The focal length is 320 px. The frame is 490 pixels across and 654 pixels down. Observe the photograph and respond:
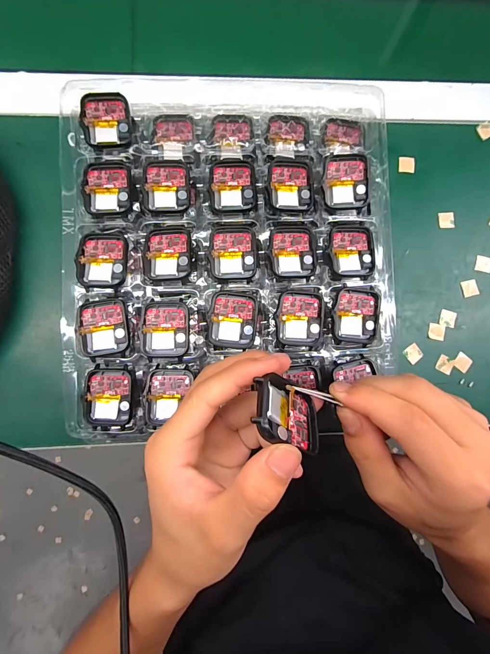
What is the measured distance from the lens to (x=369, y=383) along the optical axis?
0.183 meters

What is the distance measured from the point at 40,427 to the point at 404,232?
377mm

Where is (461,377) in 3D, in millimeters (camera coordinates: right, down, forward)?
(206, 48, 300)

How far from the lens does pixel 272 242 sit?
0.258m

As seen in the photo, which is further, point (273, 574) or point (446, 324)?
point (273, 574)

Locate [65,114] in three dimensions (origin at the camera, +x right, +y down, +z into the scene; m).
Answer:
(-0.149, -0.177, 0.262)

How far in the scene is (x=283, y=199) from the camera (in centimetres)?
26.2

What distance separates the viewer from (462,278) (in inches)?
12.02

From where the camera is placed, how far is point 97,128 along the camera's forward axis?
256mm

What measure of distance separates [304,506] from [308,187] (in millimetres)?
377

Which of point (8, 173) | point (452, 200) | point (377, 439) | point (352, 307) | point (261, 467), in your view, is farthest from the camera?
point (452, 200)

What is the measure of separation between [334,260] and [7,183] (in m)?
0.293

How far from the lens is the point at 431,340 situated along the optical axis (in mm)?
299

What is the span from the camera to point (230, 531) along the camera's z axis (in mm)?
153

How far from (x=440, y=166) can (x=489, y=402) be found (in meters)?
0.234

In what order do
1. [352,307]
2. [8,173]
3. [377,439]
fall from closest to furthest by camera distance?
[377,439] → [352,307] → [8,173]

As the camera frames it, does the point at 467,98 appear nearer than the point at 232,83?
No

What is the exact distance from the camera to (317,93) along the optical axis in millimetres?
269

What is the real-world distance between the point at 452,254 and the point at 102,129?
0.333m

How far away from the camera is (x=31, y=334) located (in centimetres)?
28.1

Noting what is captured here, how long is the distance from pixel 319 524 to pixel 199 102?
471 millimetres

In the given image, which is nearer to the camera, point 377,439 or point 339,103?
point 377,439

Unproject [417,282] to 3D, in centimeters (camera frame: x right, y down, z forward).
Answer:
(16.5, -4.2, 30.1)
